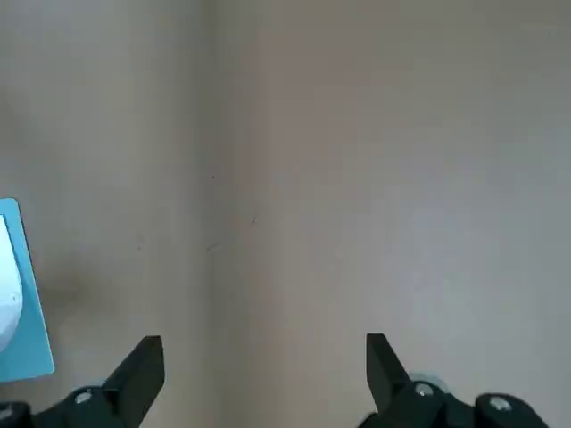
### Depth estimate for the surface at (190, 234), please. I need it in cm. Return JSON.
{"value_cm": 57.7}

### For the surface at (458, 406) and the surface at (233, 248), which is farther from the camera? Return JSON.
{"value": "surface at (233, 248)"}

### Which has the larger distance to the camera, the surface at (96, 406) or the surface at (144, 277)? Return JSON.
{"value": "surface at (144, 277)"}

